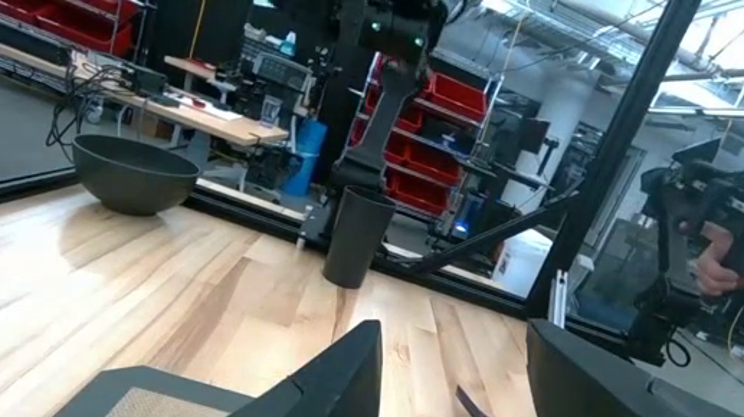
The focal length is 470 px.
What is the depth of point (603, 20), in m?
4.746
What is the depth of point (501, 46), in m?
4.848
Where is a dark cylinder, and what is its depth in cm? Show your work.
Position in the image: (364, 207)
Opposite edges: (334, 229), (377, 247)
Size in the image = sqrt((377 - 334)**2 + (247 - 229)**2) = 47 px
Real size ~ 6.4 cm
Distance = focal length * real size / size in the image = 470 * 6.4 / 47 = 64.0 cm
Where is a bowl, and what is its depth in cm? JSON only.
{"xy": [138, 177], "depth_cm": 56.7}
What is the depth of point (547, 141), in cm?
434.7
